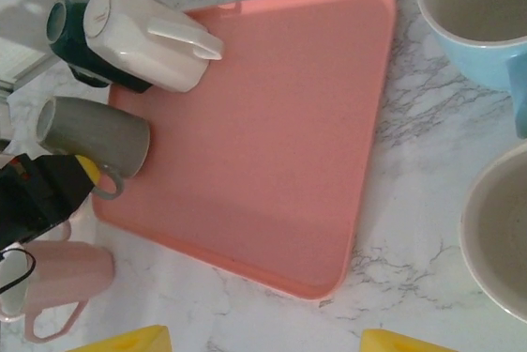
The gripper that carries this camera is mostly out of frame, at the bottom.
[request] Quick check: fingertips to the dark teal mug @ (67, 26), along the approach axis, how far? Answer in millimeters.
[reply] 345
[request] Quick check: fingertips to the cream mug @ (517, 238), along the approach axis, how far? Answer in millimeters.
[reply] 135
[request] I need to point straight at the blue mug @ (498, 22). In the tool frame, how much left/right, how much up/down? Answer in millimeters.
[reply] right: 158, up: 79
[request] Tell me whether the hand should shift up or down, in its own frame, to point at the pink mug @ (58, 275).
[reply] down
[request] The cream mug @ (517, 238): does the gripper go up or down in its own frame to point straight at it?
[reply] down
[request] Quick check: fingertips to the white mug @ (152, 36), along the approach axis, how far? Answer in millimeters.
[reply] 314
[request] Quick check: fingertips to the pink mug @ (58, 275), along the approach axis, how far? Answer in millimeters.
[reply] 276
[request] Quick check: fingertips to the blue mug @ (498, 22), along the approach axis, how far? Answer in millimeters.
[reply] 211
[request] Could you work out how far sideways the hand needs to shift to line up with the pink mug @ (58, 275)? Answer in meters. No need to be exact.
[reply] left: 0.24
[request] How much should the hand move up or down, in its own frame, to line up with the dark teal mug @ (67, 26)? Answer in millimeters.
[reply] up: 80
